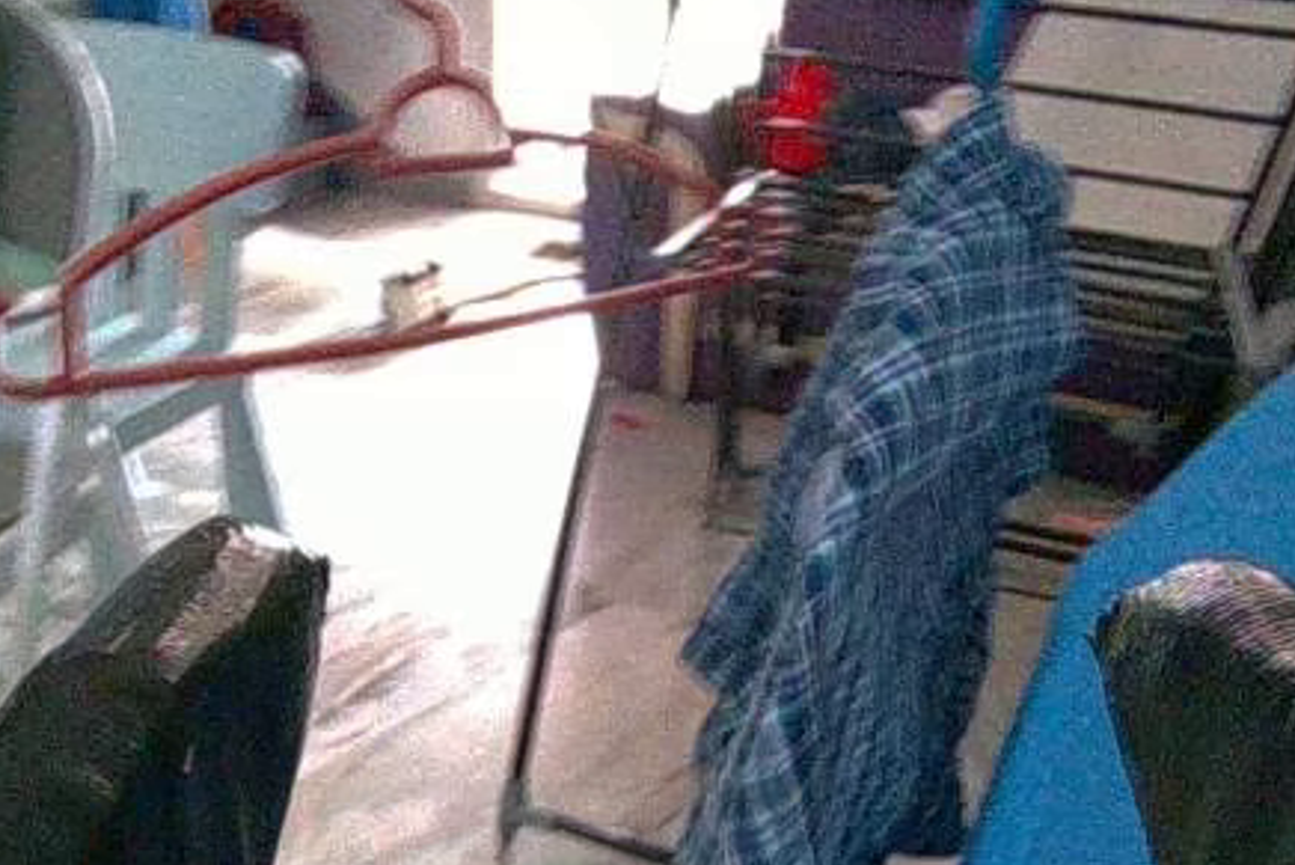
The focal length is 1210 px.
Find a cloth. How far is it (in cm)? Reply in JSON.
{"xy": [839, 646], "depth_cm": 43.6}
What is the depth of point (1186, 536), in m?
0.33
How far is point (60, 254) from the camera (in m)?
0.84
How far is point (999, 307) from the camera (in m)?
0.42
